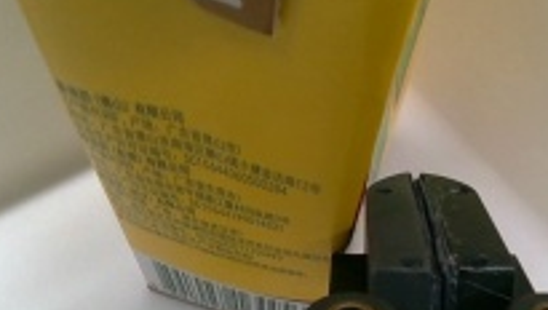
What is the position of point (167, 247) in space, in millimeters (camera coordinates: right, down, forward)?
(-19, 17, 109)

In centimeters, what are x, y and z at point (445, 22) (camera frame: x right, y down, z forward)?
(4.3, -3.3, 14.4)

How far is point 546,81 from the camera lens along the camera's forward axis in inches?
4.89

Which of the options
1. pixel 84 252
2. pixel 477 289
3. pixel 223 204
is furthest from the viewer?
pixel 84 252

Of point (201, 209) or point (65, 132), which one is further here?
point (65, 132)

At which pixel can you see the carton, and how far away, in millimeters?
[207, 97], 74 millimeters

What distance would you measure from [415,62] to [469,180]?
36 millimetres

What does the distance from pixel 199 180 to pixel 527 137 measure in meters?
0.087

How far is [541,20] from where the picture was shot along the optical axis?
4.68 inches

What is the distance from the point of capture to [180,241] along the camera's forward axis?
0.107 meters

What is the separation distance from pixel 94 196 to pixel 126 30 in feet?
0.289

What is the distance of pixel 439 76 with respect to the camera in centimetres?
15.4

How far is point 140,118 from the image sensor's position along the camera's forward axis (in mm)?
80

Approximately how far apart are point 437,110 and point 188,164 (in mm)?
95

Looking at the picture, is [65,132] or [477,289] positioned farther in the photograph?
[65,132]

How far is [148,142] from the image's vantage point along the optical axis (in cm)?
8.4

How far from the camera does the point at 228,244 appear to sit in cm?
10.3

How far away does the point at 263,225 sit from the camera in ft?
0.293
